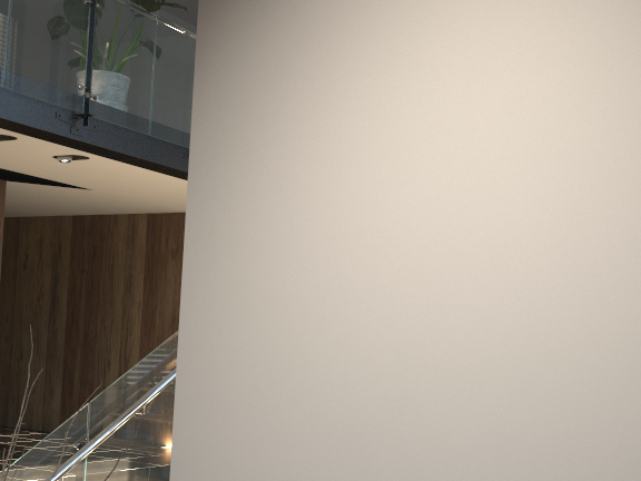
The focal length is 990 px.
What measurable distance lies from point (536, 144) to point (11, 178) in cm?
1107

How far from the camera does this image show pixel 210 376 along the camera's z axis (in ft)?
5.34

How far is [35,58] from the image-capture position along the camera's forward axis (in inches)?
278

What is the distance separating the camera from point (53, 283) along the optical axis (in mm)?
12315

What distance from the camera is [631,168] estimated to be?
1.32 metres

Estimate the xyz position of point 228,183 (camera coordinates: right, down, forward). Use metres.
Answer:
(-0.15, -0.09, 1.66)

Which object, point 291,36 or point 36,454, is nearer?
point 291,36

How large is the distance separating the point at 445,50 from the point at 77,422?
4133 mm

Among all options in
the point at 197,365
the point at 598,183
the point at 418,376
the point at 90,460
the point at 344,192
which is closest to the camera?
the point at 598,183

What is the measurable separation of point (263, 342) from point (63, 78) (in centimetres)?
614

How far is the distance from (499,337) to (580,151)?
278mm

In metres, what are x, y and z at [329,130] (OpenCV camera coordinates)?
(0.01, -0.17, 1.57)

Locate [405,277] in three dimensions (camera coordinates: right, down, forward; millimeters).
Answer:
(127, 56, 1468)

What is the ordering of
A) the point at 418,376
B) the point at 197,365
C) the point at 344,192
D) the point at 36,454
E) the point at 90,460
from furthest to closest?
the point at 90,460 → the point at 36,454 → the point at 197,365 → the point at 344,192 → the point at 418,376

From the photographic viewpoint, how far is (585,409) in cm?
131

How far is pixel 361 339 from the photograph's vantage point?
1494mm

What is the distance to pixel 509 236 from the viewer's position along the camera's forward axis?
1394mm

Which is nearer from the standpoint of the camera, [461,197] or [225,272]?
[461,197]

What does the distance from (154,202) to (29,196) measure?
4.53 feet

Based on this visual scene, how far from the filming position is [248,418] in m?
1.58

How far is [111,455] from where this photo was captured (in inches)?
211

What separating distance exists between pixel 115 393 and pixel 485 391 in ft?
14.1

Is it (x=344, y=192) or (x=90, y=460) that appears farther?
(x=90, y=460)
